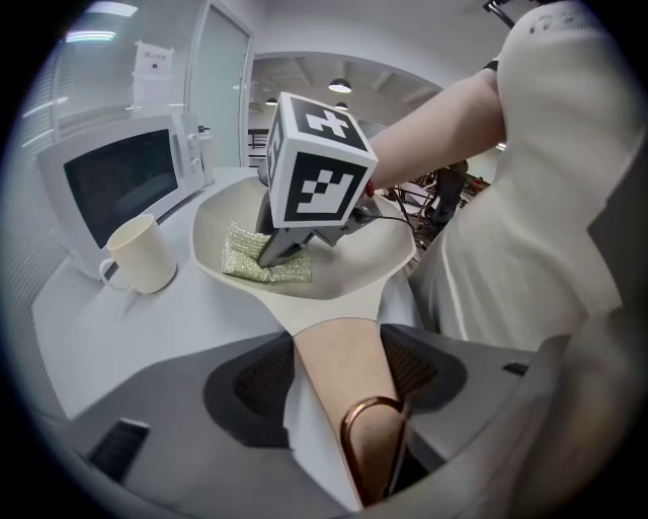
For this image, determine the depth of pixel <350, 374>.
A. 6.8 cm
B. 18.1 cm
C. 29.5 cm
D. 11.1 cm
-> A. 6.8 cm
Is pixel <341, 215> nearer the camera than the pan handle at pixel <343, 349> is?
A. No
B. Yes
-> A. No
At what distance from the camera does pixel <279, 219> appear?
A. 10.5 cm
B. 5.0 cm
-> A. 10.5 cm
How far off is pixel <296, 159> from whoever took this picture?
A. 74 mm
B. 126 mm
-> A. 74 mm
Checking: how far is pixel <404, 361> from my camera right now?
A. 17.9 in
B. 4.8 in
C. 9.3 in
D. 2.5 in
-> D. 2.5 in
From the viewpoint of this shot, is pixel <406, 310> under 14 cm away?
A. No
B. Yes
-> A. No
